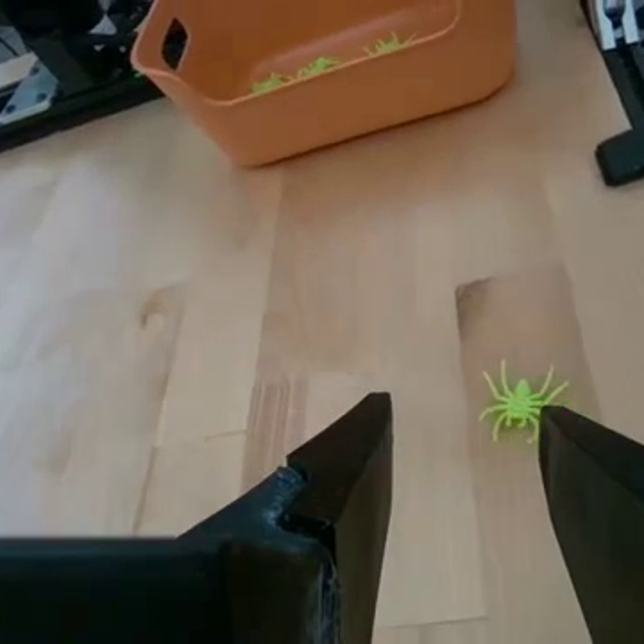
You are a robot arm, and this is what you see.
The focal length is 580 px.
In an upside-down mirrored copy of this picture, flipped only top to bottom, which half holds the lime-green spider trinket at (521, 398): right or left?
right
Gust hitting the lime-green spider trinket at (521, 398) on its centre-facing side: would it move right or left in the photo?
right
